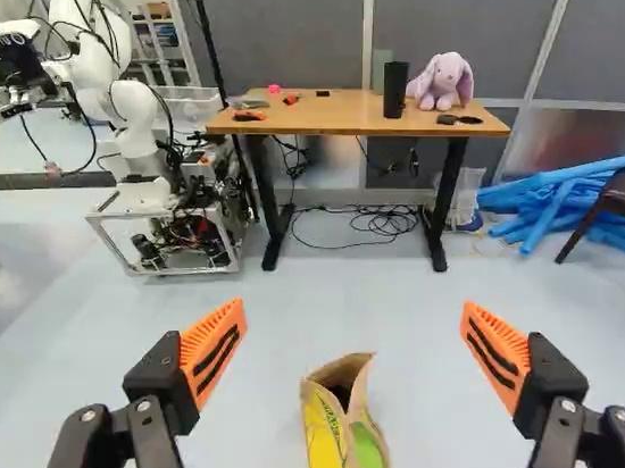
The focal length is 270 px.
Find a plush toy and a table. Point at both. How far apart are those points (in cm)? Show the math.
Plush toy: at (442, 81), depth ≈ 103.9 cm
Table: at (331, 115), depth ≈ 102.6 cm
Difference in the image plane ≈ 44.9 cm
Depth difference = 103.9 − 102.6 = 1.3 cm
Total distance = √(difference in the image plane² + depth difference²) = √(44.9² + 1.3²) = 44.9 cm
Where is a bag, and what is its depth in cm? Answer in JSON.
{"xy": [348, 462], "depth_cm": 57.4}
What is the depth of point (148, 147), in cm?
91.7
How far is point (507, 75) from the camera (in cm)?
131.0
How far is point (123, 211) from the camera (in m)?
0.992
